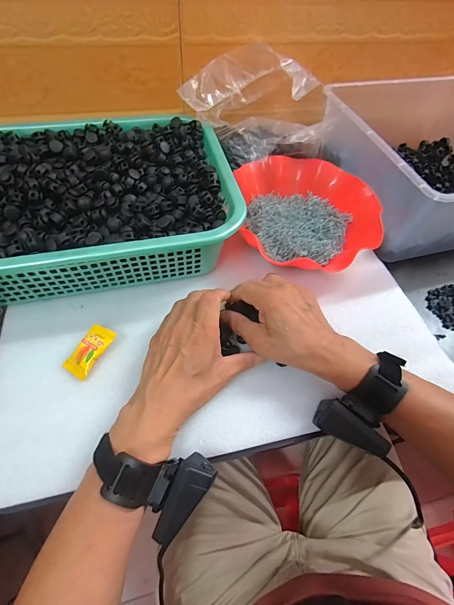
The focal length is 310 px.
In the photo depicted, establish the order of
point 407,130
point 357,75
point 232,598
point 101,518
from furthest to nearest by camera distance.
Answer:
point 407,130
point 357,75
point 232,598
point 101,518

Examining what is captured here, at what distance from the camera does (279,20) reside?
1.436 feet

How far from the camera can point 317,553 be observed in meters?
0.400

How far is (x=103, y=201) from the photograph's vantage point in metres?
0.399

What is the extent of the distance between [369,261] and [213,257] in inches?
9.43

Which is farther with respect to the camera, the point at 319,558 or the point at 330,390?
the point at 319,558

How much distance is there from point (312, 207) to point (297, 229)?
6.2 centimetres

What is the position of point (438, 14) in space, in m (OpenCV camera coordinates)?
(0.326, -0.445, 0.476)

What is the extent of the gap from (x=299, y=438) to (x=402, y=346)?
0.172 metres

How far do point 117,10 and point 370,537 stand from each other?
2.507 feet

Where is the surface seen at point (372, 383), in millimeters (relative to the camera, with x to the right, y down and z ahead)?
(139, 77, 292)

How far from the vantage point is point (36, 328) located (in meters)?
0.370

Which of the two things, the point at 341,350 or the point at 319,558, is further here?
the point at 319,558

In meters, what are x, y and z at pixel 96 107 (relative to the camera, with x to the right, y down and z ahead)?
(-0.199, -0.298, 0.471)

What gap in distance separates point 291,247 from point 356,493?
1.256 ft

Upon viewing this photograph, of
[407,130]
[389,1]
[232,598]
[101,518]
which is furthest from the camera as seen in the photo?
[407,130]

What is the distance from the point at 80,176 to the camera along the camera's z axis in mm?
418

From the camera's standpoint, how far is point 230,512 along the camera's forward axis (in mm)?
433

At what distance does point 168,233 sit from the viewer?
367mm

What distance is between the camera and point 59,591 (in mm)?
218

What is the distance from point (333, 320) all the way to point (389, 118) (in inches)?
20.30

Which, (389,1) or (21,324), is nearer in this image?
(21,324)

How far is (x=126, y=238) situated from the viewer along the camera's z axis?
1.146 feet
